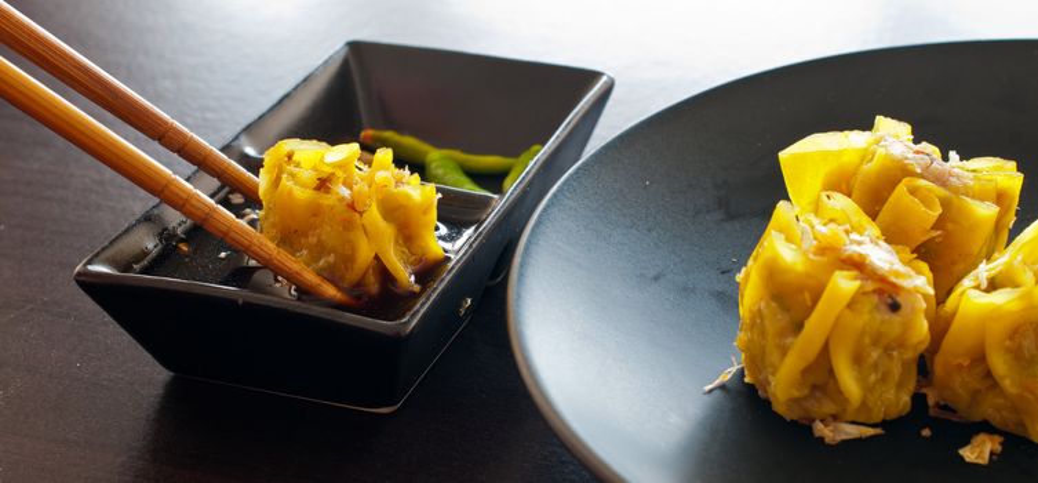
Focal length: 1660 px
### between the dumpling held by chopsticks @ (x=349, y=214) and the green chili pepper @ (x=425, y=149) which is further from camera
the green chili pepper

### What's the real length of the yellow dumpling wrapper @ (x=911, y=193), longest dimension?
4.8 centimeters

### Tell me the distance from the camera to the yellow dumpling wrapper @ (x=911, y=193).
33.4 centimeters

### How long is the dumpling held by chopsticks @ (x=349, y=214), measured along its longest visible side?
4.2 centimeters

